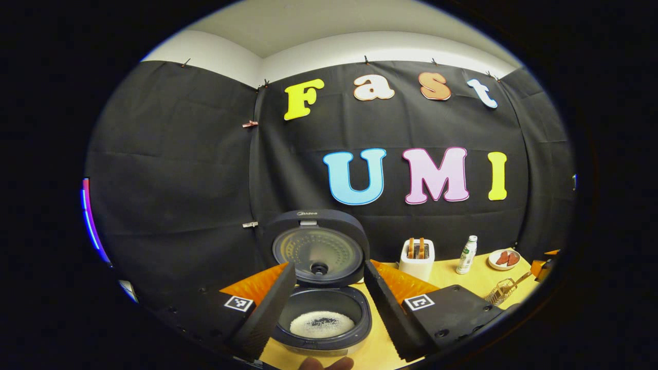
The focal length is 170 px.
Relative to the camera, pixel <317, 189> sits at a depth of 90 cm.
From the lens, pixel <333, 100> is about 84 cm away.
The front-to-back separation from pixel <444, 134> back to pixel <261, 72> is 33 cm.
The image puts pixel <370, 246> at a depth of 81 cm.
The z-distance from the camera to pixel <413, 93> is 70 cm.
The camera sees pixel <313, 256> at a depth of 36 cm.
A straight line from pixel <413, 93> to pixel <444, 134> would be 32 cm long.
